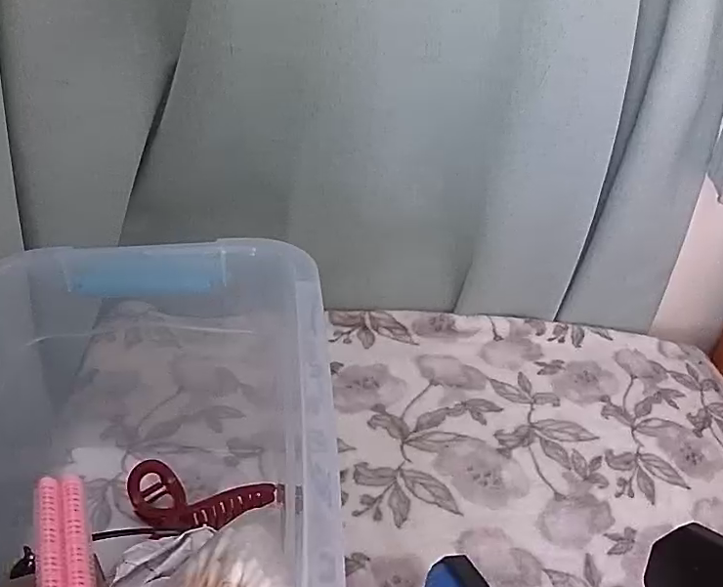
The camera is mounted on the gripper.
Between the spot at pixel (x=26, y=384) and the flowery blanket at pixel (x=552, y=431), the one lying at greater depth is the flowery blanket at pixel (x=552, y=431).
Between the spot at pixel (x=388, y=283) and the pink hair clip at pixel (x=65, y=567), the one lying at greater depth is the spot at pixel (x=388, y=283).
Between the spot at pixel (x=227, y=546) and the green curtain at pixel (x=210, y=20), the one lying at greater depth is the green curtain at pixel (x=210, y=20).
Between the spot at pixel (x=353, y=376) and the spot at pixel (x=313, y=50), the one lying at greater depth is the spot at pixel (x=353, y=376).
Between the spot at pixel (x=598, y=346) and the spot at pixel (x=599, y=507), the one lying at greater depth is the spot at pixel (x=598, y=346).
